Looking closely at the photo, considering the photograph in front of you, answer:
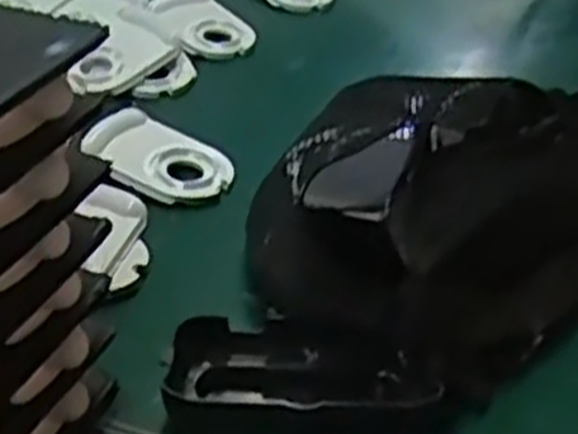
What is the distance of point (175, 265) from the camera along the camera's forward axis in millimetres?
521

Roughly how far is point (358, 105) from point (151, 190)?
13.1cm

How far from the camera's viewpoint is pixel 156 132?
60.5 cm

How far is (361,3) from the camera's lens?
113.4 centimetres

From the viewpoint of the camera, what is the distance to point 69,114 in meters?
0.346

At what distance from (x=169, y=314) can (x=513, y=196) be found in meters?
0.183

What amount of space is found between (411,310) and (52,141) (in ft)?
0.541

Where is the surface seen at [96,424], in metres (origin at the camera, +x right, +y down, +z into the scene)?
(-0.079, 0.085, 0.417)

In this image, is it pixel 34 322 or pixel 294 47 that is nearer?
pixel 34 322

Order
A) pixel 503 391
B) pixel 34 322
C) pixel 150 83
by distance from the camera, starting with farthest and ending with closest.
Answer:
pixel 150 83, pixel 503 391, pixel 34 322

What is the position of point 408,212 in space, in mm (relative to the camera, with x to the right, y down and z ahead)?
(55, -2, 468)

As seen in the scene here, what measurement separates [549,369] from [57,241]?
0.228 m

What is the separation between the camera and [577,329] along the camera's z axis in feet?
1.565

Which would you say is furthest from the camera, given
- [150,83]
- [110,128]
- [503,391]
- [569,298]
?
[150,83]

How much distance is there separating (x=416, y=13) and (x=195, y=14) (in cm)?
38.1

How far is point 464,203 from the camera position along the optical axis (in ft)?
1.635

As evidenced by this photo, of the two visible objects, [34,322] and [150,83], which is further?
[150,83]

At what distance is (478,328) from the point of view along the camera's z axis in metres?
0.454

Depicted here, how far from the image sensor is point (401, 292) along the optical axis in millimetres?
419

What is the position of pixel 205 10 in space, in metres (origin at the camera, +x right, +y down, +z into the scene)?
(-0.064, -0.159, 0.775)

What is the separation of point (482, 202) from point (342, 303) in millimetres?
111

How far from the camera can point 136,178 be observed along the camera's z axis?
1.852ft

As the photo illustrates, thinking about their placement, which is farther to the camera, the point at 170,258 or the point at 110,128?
the point at 110,128
